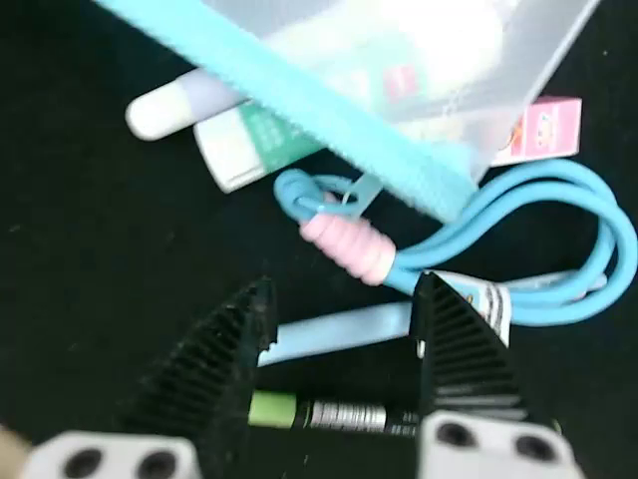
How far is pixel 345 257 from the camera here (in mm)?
141

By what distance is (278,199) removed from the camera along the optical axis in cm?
14.6

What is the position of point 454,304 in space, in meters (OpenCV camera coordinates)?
(0.035, 0.018, 0.113)

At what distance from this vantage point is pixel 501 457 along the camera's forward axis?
0.072 meters

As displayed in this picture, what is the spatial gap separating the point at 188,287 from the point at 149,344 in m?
0.026

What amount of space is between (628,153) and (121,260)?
0.578 feet

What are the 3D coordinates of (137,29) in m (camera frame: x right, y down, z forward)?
(-0.049, -0.056, 0.126)

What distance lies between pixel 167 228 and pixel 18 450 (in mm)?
102

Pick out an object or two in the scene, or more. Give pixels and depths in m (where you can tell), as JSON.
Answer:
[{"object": "coiled blue cable", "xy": [568, 240]}, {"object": "green pen", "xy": [319, 411], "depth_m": 0.166}, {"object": "pink eraser", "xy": [543, 131], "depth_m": 0.133}, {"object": "light blue strip", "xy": [334, 332], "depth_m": 0.162}, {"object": "pink bead", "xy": [349, 248], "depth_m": 0.139}]

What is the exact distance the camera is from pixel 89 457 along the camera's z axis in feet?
0.236

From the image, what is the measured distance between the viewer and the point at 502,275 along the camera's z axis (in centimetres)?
16.8

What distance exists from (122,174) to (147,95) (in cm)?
2.6

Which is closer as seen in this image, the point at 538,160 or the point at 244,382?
the point at 244,382

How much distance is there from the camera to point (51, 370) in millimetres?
156

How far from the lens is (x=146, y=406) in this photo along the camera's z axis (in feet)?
0.278

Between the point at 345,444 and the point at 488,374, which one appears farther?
the point at 345,444

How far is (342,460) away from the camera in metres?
0.188

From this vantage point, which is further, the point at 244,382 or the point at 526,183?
the point at 526,183
